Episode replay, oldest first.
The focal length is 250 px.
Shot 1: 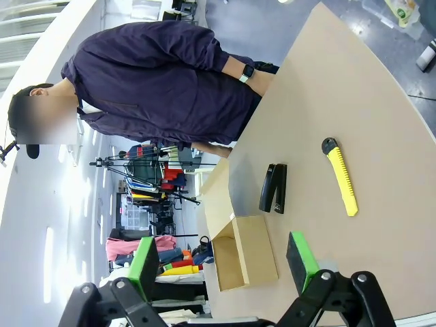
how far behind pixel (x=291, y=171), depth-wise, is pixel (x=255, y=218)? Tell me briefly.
Close to 10.3 centimeters.
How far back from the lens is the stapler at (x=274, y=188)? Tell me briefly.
55.8 centimeters, roughly.
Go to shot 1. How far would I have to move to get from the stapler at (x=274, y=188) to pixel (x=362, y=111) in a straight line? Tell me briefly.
About 27.1 centimeters, straight-line.
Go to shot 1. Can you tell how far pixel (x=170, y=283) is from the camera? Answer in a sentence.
Its depth is about 200.6 centimeters.
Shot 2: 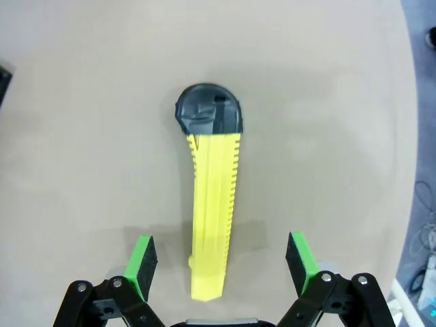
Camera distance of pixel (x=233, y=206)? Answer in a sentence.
It's roughly 15.7 centimeters from the lens.
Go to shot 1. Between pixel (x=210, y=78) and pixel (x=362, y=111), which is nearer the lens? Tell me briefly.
Going with pixel (x=362, y=111).
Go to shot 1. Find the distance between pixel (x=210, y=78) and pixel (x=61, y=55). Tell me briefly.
~312.5 centimeters
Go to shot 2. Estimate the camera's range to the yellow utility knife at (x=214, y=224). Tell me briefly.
Roughly 14.7 centimeters.
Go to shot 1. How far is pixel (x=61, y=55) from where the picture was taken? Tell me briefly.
Looks like 266.0 centimeters.
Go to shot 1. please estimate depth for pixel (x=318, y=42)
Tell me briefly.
Maybe 43.4 centimeters.
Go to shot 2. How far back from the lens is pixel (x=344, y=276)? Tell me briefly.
Close to 17.7 centimeters.
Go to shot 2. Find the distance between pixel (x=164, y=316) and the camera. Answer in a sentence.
It's about 17.2 centimeters away.
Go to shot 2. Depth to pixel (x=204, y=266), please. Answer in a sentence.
It's 15.5 centimeters away.
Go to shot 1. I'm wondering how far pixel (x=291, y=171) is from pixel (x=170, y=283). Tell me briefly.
Just about 188.2 centimeters.
